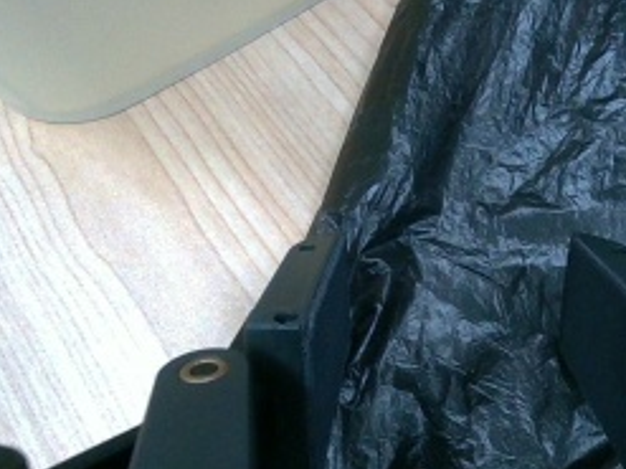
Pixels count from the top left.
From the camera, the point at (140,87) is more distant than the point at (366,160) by 2 cm.
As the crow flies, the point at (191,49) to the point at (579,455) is 13 cm.
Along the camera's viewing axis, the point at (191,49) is 15 cm out.
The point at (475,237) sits 12 cm from the camera.
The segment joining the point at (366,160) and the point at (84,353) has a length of 7 cm.
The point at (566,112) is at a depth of 12 cm.
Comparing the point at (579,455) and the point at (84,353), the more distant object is the point at (84,353).
